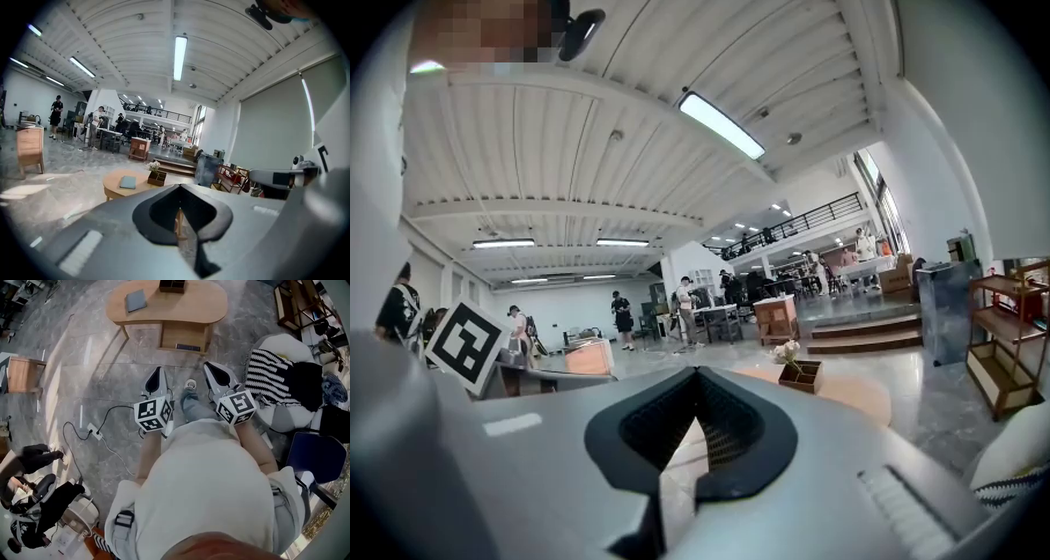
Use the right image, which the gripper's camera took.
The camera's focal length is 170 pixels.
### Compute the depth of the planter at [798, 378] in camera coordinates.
The camera is 0.73 meters from the planter at [798, 378].

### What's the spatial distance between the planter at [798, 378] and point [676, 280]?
The distance is about 4.20 meters.

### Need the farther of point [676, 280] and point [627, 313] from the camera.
Point [676, 280].

